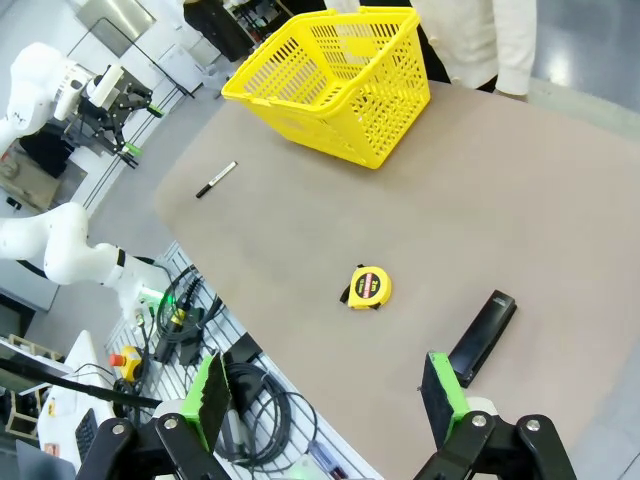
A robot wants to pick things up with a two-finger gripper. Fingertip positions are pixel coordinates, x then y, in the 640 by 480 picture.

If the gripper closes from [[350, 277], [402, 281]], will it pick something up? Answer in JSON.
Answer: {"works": true}

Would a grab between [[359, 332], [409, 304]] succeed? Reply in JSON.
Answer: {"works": false, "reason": "misses"}

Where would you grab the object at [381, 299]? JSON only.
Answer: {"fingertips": [[351, 314], [391, 270]]}

